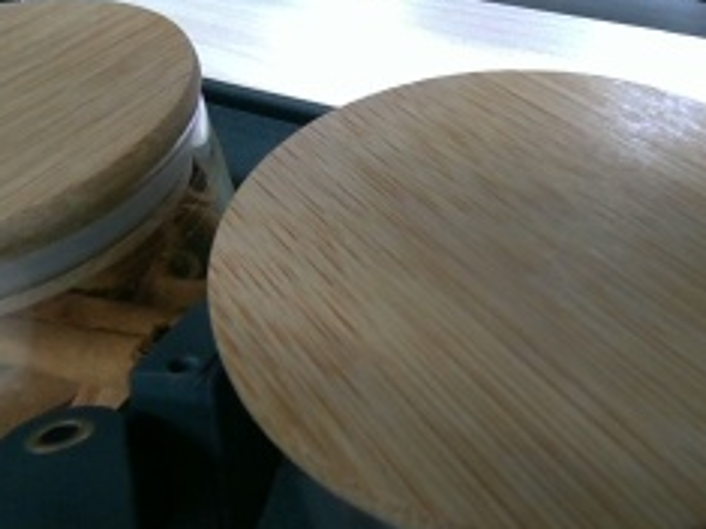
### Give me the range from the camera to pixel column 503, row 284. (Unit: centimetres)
Roughly 6.9 centimetres from the viewpoint.

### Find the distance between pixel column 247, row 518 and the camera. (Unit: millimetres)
The depth is 84 millimetres.

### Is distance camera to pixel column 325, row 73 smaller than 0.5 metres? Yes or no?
yes

